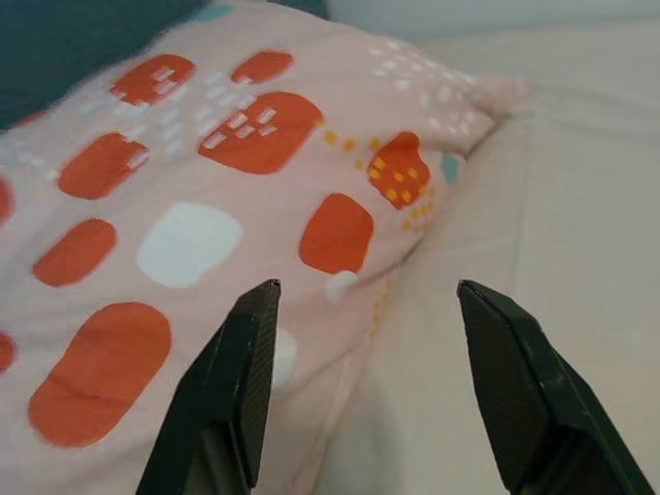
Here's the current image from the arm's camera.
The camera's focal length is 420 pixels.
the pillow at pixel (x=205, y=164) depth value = 0.25m
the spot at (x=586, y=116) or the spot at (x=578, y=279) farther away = The spot at (x=586, y=116)
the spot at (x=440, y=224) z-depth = 0.39m
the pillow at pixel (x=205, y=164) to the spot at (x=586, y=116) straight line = 0.41m
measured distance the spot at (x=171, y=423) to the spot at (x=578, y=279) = 0.32m
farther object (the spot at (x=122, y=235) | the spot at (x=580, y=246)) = The spot at (x=580, y=246)
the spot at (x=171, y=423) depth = 0.07m
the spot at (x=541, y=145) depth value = 0.43m
